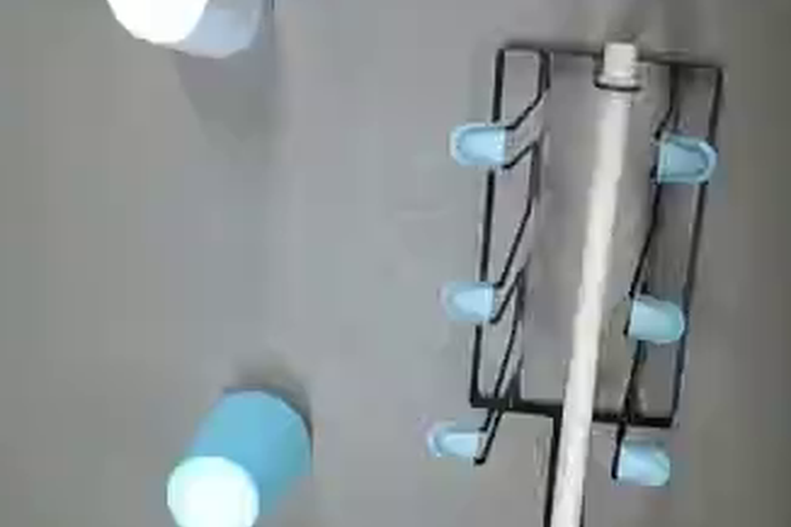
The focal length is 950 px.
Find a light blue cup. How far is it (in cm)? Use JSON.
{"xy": [248, 450], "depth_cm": 55.4}
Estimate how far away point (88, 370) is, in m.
0.63
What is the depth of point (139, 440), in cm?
64.3
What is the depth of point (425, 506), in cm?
63.9
